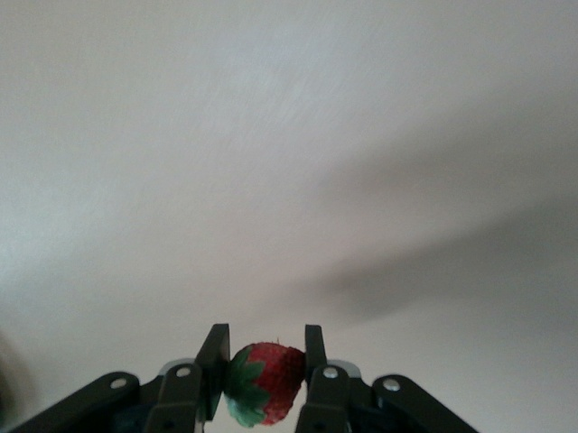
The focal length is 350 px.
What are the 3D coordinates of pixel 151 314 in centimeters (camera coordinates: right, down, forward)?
(-11.4, 7.9, 28.3)

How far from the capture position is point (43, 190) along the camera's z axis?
0.274m

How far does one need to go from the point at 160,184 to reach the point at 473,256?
8.41 inches

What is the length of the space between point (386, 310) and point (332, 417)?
155 mm

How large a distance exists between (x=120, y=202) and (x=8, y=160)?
10.3 cm

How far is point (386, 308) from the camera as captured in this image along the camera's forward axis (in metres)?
0.235

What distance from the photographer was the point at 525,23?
17.5 centimetres

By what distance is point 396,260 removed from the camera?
0.224m

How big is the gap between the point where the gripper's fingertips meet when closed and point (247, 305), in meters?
0.098

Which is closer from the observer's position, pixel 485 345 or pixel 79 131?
pixel 485 345

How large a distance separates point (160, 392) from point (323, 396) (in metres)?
0.050

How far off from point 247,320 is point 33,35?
0.251m

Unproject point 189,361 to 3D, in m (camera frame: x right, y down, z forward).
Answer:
(-0.037, 0.052, 0.125)

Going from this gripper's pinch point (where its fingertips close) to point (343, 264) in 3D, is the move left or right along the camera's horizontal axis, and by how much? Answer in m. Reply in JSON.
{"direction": "right", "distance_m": 0.046}

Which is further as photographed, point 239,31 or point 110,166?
point 110,166

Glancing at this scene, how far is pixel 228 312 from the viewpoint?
265 mm

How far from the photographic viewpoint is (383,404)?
0.103 metres

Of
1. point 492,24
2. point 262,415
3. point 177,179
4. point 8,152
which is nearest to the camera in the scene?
point 262,415

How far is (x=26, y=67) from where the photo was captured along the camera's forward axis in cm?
24.7

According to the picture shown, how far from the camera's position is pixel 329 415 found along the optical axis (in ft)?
0.297

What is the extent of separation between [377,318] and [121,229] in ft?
0.659

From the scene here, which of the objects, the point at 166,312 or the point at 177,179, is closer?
the point at 177,179

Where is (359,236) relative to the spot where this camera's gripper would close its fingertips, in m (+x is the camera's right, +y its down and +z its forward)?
(0.055, -0.048, 0.062)

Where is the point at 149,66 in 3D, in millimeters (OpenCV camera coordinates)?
(-93, -99, 227)

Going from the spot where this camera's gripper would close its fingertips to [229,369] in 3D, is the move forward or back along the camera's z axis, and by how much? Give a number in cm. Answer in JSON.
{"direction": "back", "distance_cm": 3.1}

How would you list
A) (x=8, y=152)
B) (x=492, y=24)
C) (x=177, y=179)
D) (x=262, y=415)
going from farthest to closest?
(x=8, y=152), (x=177, y=179), (x=492, y=24), (x=262, y=415)

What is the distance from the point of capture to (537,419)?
23.1cm
